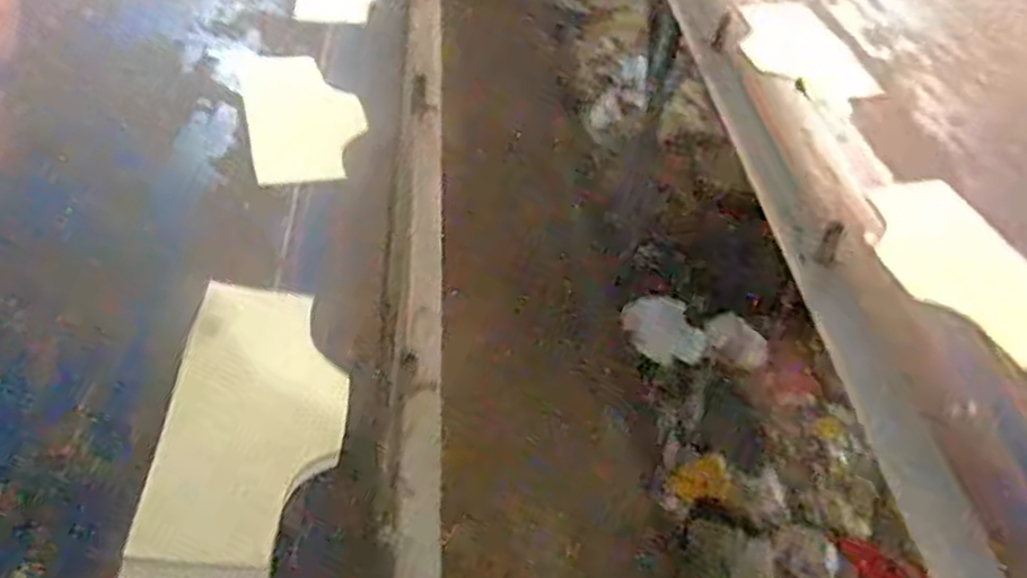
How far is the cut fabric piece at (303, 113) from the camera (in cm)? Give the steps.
Edges: (303, 56), (303, 184)
Actual size ≈ 18.9 cm
Size in the image = 184 - 56 = 128 px
Focal length ≈ 830 px
Distance from the camera = focal length × actual size / size in the image = 830 × 18.9 / 128 = 122.6 cm
